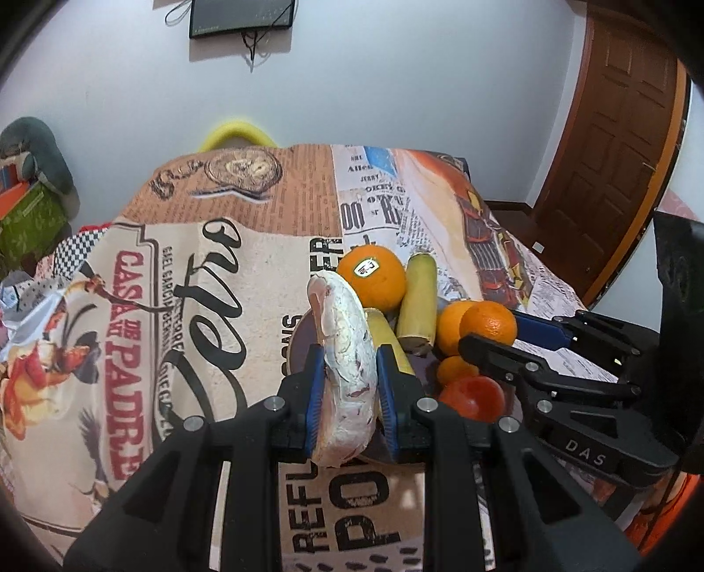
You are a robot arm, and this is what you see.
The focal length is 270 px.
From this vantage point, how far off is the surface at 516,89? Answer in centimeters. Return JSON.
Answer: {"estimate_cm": 110.1}
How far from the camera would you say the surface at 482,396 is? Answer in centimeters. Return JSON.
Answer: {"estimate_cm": 15.0}
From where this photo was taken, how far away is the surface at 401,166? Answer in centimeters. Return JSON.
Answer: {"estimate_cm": 45.1}
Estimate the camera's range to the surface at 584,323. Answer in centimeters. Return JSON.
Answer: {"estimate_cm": 13.3}
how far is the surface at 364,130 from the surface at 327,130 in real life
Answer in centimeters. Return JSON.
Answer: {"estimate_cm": 17.8}
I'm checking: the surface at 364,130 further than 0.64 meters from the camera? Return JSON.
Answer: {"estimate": true}
